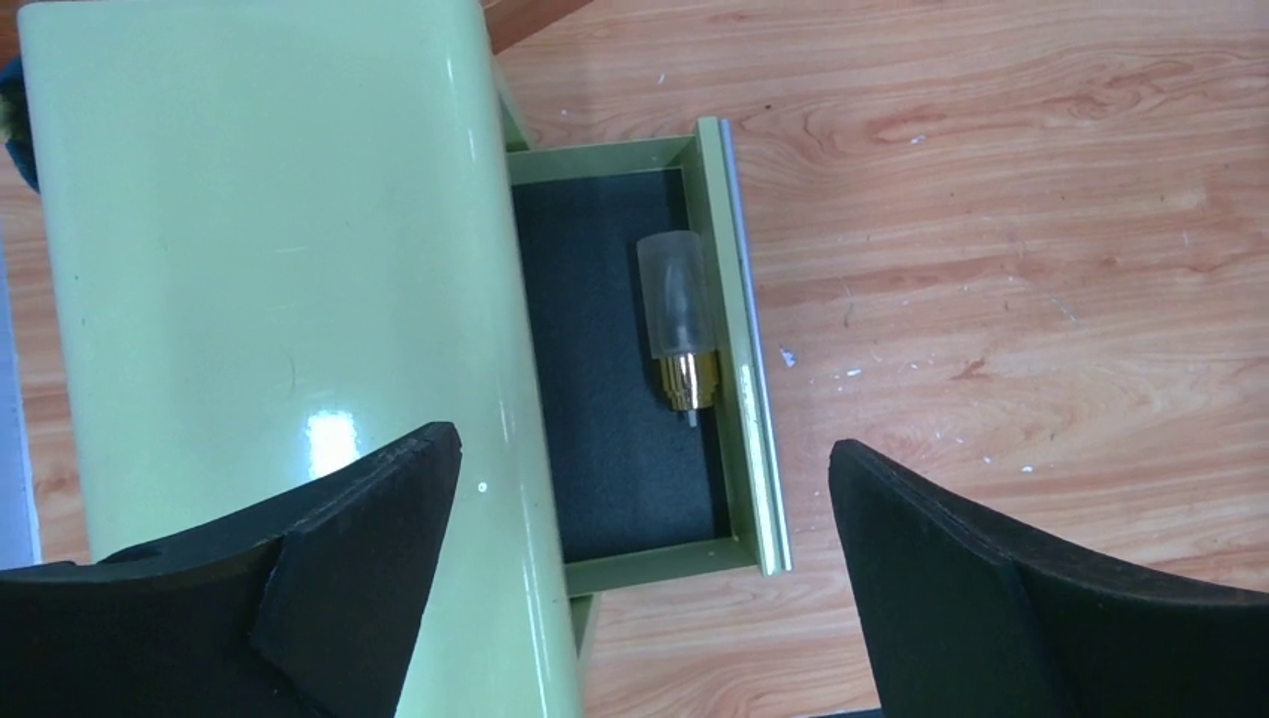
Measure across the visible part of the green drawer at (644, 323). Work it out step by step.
Actual size ≈ 24.1 cm
Opposite edges: (619, 144), (680, 576)
Apparent size = √((680 - 619)² + (576 - 144)²) = 436 px
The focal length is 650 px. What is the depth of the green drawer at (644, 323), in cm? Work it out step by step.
Depth = focal length · actual size / apparent size = 650 · 24.1 / 436 = 35.9 cm
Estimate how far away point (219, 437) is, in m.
0.210
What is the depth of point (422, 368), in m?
0.218
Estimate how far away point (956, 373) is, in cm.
40.3
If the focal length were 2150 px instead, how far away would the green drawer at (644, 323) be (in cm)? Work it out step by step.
Depth = focal length · actual size / apparent size = 2150 · 24.1 / 436 = 118.8 cm
